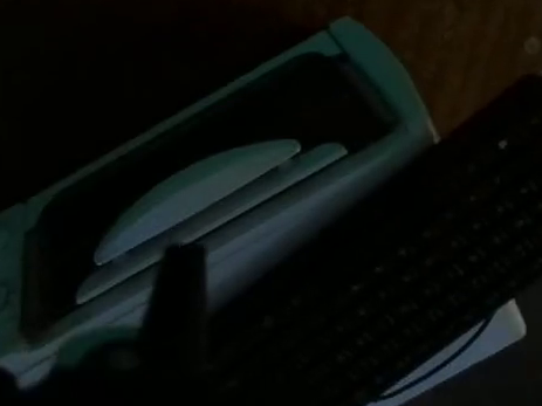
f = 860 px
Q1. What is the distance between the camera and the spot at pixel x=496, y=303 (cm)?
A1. Around 59.7 cm.

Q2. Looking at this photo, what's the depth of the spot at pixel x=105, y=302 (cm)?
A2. Somewhere near 54.8 cm.

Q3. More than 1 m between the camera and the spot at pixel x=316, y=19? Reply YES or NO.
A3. NO

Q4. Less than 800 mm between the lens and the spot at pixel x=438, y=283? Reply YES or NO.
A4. YES

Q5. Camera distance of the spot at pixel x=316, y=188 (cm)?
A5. Maybe 53.8 cm.

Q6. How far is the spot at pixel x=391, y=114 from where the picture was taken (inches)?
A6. Maybe 21.7 in.

